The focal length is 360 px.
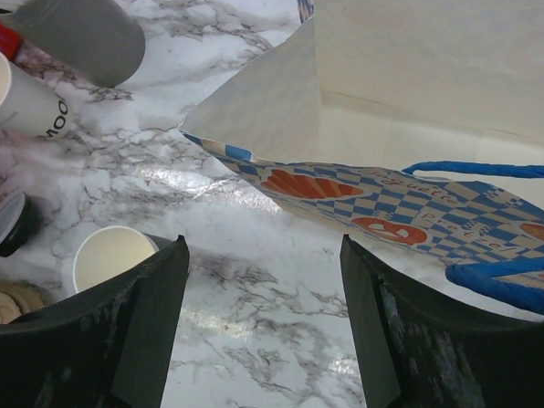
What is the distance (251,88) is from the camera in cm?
17.1

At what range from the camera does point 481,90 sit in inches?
11.59

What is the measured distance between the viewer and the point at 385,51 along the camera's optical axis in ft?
0.927

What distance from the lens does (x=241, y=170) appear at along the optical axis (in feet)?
0.707

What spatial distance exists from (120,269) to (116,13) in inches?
12.08

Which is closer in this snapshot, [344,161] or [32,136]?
[344,161]

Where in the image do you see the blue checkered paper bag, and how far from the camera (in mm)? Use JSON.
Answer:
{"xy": [440, 205], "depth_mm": 183}

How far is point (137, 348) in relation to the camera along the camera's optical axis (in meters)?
0.096

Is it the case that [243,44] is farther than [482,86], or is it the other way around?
[243,44]

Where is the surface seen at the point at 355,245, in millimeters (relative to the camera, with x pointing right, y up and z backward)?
(31, -16, -133)

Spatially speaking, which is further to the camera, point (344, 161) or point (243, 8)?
point (243, 8)

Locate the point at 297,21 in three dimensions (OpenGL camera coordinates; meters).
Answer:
(0.032, 0.231, -0.448)

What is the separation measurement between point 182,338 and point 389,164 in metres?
0.317

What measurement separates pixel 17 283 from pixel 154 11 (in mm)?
415

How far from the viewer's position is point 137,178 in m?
0.467

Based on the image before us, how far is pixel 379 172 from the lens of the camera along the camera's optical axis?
0.171m

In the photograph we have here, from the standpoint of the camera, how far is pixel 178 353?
427 millimetres

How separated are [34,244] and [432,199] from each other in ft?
1.673
